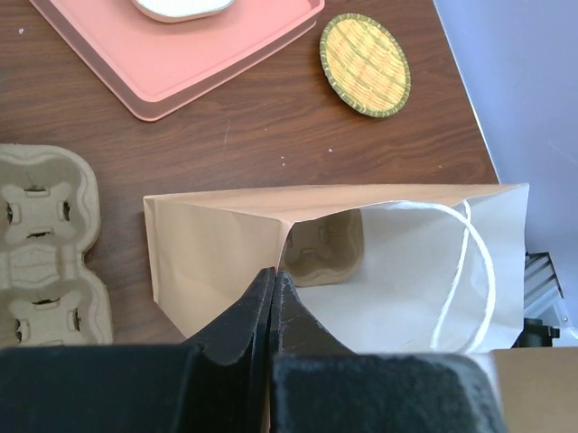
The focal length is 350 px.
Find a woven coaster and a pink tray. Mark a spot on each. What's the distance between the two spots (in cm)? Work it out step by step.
Woven coaster: at (366, 68), depth ≈ 58.4 cm
Pink tray: at (157, 65), depth ≈ 42.2 cm
Offset across the image ≈ 29.2 cm
Depth offset = 58.4 - 42.2 = 16.2 cm
Total distance = √(offset across the image² + depth offset²) = √(29.2² + 16.2²) = 33.4 cm
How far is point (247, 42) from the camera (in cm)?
48.3
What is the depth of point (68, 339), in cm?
32.9
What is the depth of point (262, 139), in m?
0.49
